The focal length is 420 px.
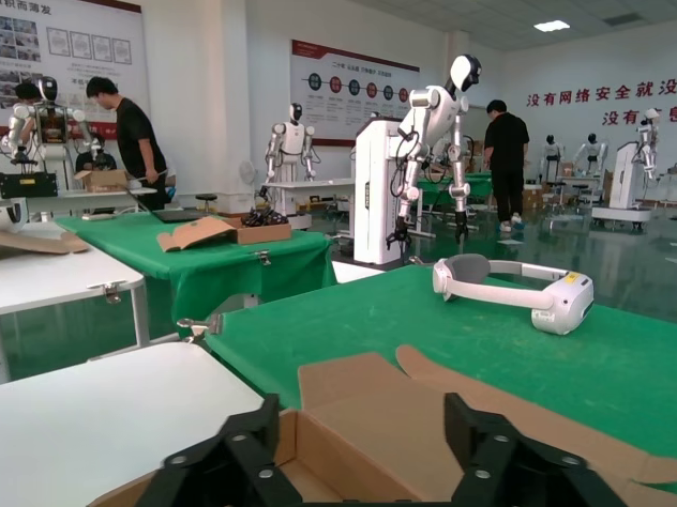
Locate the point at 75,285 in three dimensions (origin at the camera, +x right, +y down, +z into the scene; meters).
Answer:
(-0.555, 0.067, 0.882)

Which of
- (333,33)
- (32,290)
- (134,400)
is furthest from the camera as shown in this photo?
(333,33)

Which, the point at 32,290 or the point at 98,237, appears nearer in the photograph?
the point at 32,290

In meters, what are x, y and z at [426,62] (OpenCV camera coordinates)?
(1.584, -3.429, 7.495)

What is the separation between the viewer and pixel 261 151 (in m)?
6.10

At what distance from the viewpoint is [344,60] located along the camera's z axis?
6.56 meters

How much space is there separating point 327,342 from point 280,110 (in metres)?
6.02

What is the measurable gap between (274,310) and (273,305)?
0.02 m

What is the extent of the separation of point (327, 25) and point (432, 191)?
11.498 feet

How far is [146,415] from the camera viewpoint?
1.476 ft

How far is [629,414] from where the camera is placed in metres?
0.43

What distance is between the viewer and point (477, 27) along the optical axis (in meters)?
6.91

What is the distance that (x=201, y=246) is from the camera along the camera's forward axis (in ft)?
4.06

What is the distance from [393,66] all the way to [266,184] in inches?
159.15

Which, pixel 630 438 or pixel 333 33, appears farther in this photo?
pixel 333 33

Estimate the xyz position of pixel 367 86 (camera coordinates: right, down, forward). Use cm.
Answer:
(48.5, -276.2, 690.9)

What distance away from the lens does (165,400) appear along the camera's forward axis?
1.570 feet

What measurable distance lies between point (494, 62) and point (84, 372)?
865.9cm

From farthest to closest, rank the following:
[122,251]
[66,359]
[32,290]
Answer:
[66,359] > [122,251] > [32,290]

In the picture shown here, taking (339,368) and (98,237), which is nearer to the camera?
(339,368)

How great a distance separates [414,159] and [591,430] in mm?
1952

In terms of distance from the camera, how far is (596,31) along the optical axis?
6562 millimetres

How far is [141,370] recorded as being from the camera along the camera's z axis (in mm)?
542
